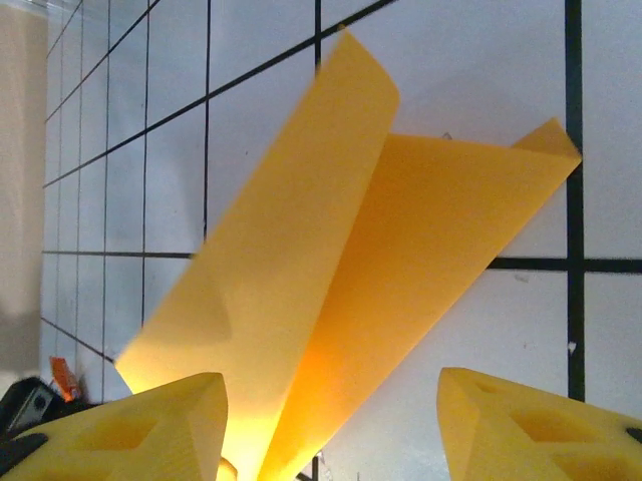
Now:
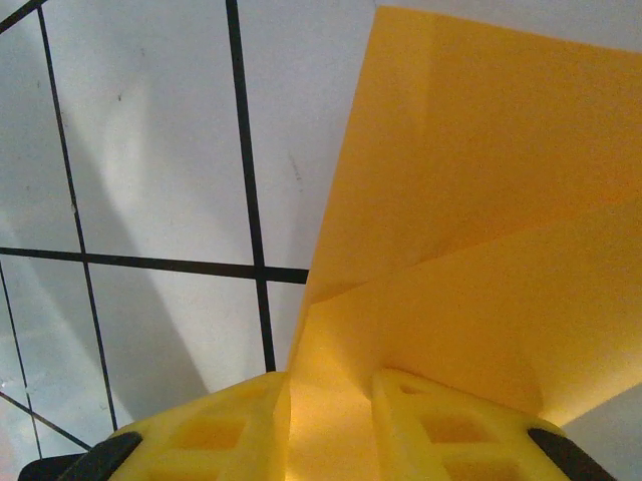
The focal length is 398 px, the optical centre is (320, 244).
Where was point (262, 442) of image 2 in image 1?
on the gripper
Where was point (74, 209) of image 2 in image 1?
[204, 223]
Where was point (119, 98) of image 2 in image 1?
[246, 153]
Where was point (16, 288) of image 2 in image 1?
[151, 281]
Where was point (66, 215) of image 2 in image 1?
[198, 228]
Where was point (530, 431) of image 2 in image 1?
on the gripper
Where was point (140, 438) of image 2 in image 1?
on the gripper
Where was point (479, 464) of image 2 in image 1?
on the gripper
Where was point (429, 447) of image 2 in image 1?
on the gripper
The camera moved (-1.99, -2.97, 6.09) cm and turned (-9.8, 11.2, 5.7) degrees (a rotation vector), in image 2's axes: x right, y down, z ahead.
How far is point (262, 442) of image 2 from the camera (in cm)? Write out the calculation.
Match in image 1: it moves with the camera, so can't triangulate
Depth by eye ≈ 6.3 cm
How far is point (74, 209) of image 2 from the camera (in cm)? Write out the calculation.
Match in image 1: (204, 223)
Lens distortion: small
With the camera's turn undone = (204, 223) rotated by (9.8, -11.2, -5.7) degrees = (104, 166)
Parallax in y = 166 - 209 = -43 px
Pixels from centre = 166 - 244 = -78 px
Depth = (focal length × move down - pixels from centre × move ahead) / parallax = (398 × (-2.97) - (-78) × 6.09) / (-43) = (-1182.06 - (-475.02)) / (-43) = -707.04 / (-43) = 16.4 cm
